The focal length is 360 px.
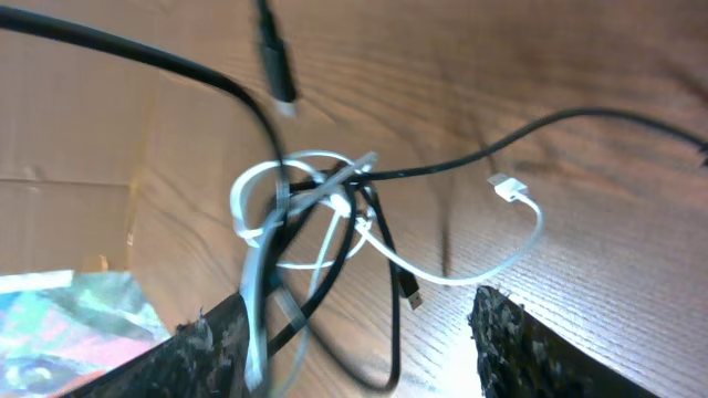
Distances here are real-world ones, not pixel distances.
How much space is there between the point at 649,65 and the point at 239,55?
0.481 meters

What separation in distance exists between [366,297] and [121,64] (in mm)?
719

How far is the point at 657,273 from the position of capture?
0.198 meters

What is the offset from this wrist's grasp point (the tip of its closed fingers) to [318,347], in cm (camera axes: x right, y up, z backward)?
(-3.5, -12.7, -29.1)

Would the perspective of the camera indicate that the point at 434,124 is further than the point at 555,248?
Yes

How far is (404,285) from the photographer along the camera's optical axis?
314 millimetres

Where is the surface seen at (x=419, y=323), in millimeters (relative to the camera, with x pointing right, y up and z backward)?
(58, -106, -302)

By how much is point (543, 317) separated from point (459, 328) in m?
0.063

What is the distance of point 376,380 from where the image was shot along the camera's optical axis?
33.0cm

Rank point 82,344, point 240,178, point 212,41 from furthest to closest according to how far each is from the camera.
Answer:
point 82,344, point 212,41, point 240,178

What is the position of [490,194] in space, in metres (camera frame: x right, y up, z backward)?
(0.103, 0.003, -0.264)

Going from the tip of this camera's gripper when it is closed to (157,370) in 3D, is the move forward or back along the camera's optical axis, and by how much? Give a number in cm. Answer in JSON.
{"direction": "back", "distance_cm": 3.7}

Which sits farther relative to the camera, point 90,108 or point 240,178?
point 90,108

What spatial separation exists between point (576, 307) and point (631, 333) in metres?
0.029

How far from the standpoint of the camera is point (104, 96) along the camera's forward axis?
72.5 centimetres

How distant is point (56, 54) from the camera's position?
0.653 metres

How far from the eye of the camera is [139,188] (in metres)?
0.808

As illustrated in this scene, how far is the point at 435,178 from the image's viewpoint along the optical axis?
0.973 ft

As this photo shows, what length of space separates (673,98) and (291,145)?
1.119ft

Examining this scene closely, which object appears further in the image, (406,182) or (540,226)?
(406,182)

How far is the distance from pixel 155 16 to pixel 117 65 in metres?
0.130

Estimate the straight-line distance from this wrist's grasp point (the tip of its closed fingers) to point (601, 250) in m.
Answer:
0.195

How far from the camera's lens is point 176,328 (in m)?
0.637

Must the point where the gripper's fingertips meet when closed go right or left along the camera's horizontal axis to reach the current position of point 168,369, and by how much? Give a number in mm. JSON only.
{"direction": "left", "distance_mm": 30}

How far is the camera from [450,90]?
0.289 m

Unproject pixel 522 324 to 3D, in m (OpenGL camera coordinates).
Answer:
(0.036, -0.027, -0.075)

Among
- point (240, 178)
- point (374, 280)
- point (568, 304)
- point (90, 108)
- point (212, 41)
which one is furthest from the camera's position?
point (90, 108)
